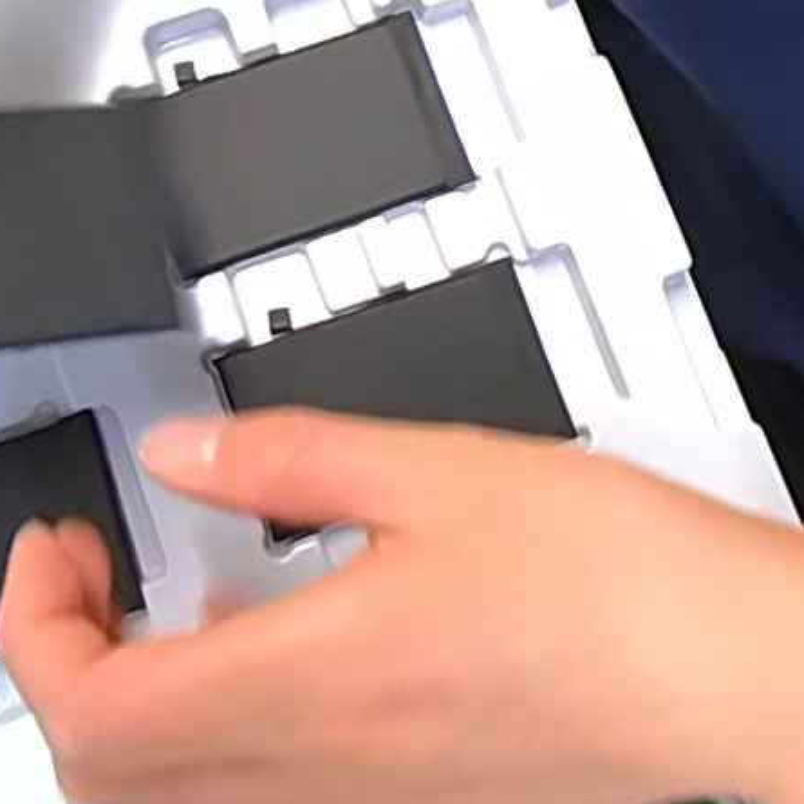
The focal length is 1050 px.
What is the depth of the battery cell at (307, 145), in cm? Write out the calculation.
Opposite edges: (159, 198), (443, 96)
Real size ≈ 7.9 cm
Size in the image = √((443 − 159)² + (198 − 96)²) = 302 px
Distance from the camera = focal length × real size / size in the image = 1050 × 7.9 / 302 = 27.5 cm
